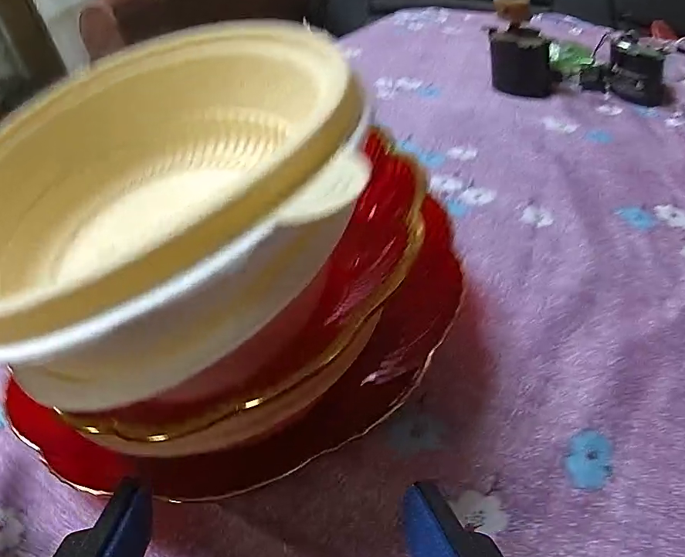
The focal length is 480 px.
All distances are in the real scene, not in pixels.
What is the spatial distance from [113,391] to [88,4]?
139.5 cm

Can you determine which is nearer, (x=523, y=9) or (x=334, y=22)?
(x=523, y=9)

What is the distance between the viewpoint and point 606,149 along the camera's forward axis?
308 mm

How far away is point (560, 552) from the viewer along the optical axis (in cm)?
12.7

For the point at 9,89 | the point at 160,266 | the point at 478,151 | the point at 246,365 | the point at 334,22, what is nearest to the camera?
the point at 160,266

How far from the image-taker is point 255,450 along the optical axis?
0.399ft

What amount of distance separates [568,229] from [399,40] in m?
0.408

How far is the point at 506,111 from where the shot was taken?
0.367 metres

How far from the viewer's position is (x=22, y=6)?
2261 millimetres

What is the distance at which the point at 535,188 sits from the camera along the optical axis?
0.281 m

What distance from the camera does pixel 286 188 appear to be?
0.087 metres

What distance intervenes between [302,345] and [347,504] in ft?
0.230

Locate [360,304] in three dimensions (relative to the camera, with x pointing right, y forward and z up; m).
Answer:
(0.005, 0.127, -0.007)

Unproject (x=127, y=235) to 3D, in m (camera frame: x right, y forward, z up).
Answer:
(-0.074, 0.155, 0.017)

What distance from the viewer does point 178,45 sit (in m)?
0.161

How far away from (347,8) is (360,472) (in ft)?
5.459

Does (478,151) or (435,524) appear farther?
(478,151)

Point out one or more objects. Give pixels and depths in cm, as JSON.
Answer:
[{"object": "purple flowered tablecloth", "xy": [631, 307], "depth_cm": 20.2}, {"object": "black container", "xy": [519, 60], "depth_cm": 36.9}]
